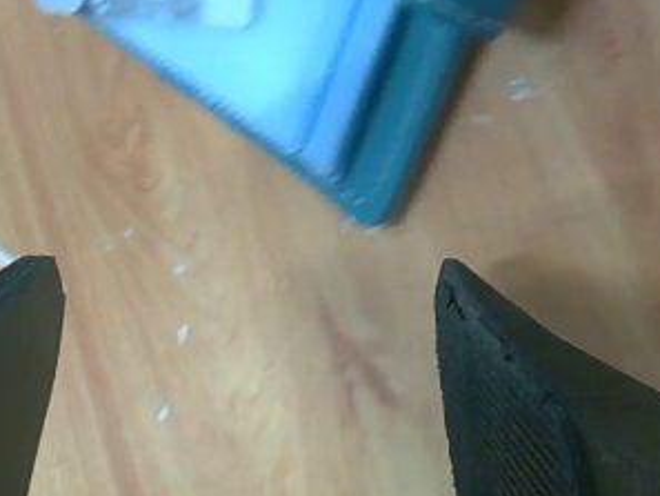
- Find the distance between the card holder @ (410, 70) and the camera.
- That's 5.9 inches.
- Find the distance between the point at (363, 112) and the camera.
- That's 6.1 inches.
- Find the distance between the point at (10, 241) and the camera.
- That's 9.2 inches.
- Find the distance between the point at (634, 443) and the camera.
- That's 3.2 inches.
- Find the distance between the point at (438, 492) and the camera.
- That's 6.8 inches.
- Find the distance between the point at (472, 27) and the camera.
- That's 5.2 inches.
